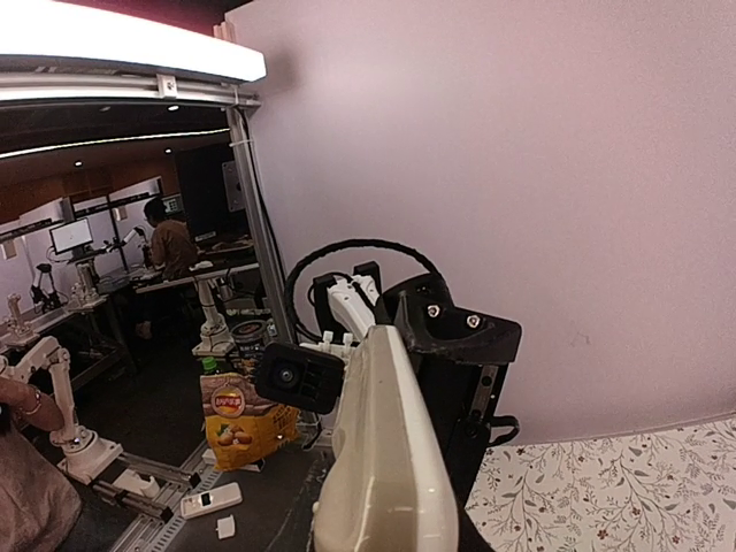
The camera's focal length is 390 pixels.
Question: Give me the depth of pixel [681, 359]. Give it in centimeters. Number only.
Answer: 60.9

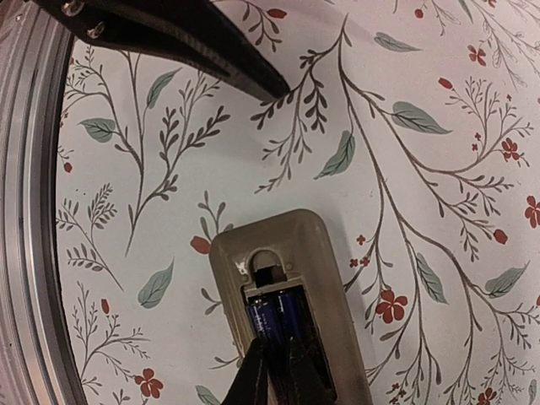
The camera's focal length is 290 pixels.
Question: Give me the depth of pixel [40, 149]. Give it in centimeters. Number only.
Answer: 15.9

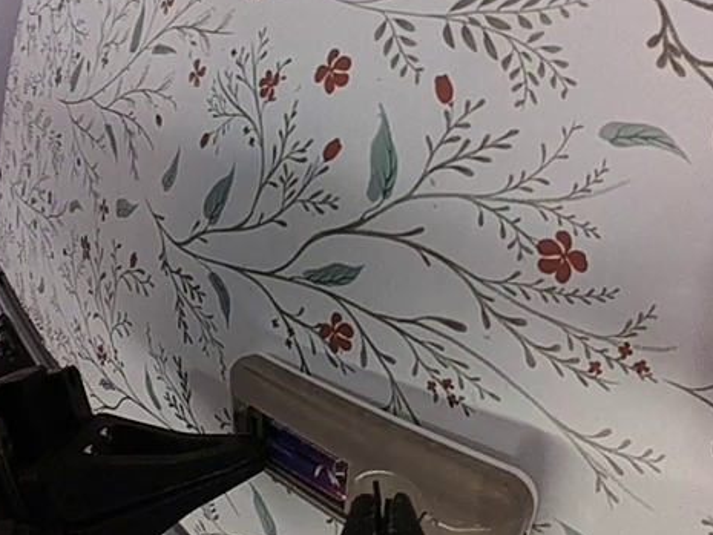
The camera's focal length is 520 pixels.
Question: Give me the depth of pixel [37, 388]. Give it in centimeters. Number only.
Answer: 17.5

